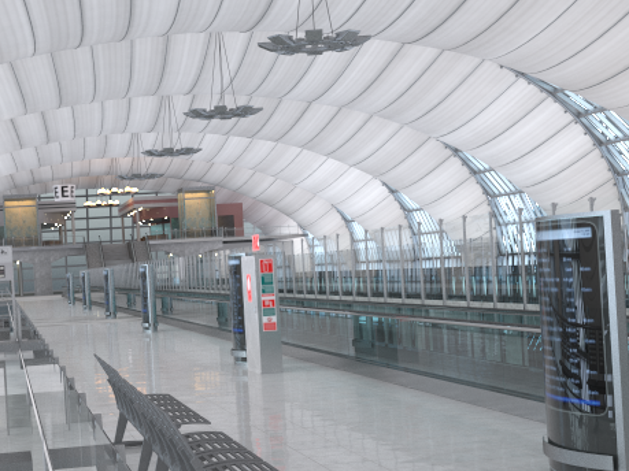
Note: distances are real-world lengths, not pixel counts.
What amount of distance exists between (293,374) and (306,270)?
348 inches

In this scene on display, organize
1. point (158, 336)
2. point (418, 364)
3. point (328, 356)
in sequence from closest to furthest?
point (418, 364) → point (328, 356) → point (158, 336)

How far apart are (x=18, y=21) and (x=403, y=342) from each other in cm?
3360

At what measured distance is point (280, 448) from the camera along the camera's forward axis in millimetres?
10868

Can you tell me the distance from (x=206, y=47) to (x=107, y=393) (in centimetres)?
4880

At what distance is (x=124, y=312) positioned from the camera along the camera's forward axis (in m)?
50.9

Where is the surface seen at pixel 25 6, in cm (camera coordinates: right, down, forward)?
(-1071, -850, 4477)

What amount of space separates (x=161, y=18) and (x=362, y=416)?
38.3 m

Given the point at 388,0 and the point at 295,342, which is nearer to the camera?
the point at 295,342

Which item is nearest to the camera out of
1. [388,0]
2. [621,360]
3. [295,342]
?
[621,360]

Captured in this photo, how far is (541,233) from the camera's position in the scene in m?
8.74

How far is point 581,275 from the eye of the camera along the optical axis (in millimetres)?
8286

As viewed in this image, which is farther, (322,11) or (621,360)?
(322,11)

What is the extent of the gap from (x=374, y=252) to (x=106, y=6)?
27754 mm

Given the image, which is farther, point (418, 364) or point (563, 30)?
point (563, 30)

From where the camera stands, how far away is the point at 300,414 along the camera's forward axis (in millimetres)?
13277

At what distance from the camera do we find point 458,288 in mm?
18031

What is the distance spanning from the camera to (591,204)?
13891 mm

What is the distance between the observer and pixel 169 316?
3789 centimetres

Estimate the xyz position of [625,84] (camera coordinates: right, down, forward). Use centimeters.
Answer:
(1360, -662, 5398)

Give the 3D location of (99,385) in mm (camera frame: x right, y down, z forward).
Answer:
(-3226, 2250, 18061)

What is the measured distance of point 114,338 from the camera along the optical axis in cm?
3098

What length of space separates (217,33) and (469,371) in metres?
51.2
